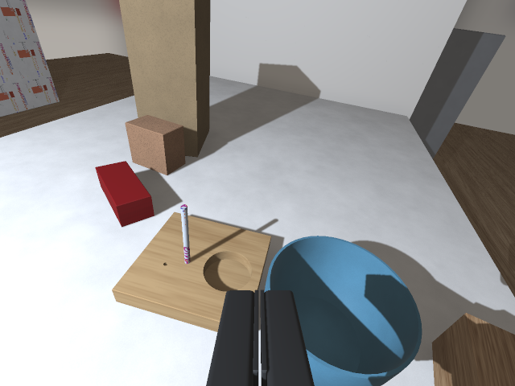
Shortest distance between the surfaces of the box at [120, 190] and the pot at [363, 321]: 18 centimeters
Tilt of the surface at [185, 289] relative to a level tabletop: 0 degrees
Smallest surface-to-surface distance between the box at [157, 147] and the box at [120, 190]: 4 centimeters
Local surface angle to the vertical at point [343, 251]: 2 degrees
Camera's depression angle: 36 degrees
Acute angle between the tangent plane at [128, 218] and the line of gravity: 0 degrees
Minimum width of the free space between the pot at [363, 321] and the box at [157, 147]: 25 centimeters
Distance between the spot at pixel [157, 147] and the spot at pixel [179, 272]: 21 centimeters
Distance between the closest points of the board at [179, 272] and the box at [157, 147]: 11 centimeters
